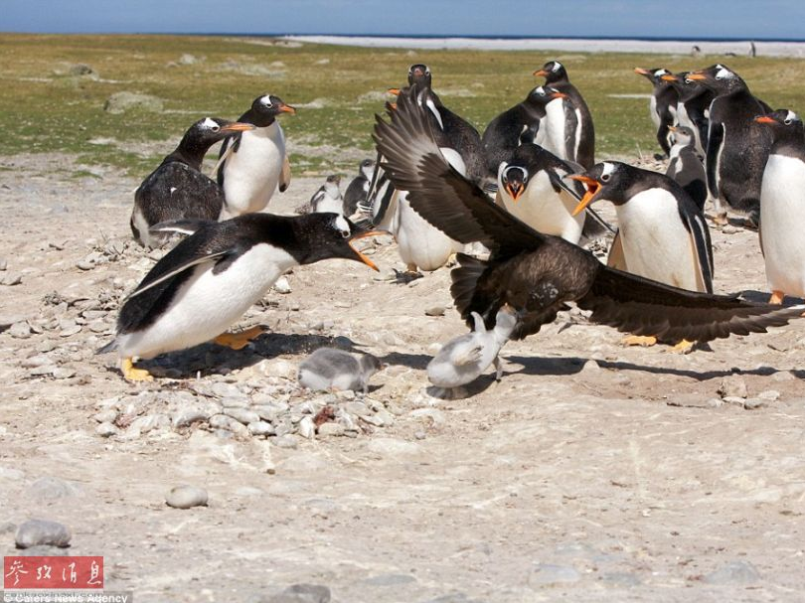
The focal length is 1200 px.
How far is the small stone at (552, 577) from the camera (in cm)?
369.7
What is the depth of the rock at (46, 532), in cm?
381.8
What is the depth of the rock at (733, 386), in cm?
622.3
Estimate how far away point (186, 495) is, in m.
4.359
